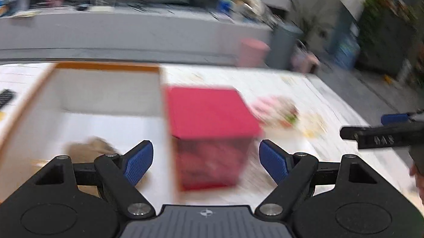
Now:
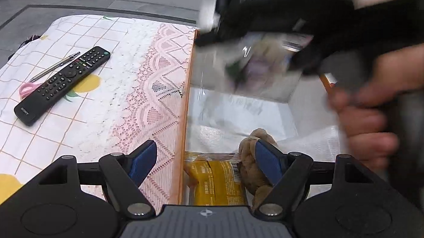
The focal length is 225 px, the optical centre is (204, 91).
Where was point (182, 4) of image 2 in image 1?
[115, 45]
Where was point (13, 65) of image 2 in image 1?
out of view
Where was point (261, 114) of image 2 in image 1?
[125, 128]
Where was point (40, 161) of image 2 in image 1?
out of view
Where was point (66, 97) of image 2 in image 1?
out of view
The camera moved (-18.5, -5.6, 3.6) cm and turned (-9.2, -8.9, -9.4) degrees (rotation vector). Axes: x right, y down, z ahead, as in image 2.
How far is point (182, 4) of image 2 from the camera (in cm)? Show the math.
In image 1: (115, 45)
Lens distortion: too large to triangulate
Depth ≈ 160.2 cm
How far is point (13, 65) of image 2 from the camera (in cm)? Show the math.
In image 1: out of view, so can't triangulate
Depth ≈ 32.6 cm
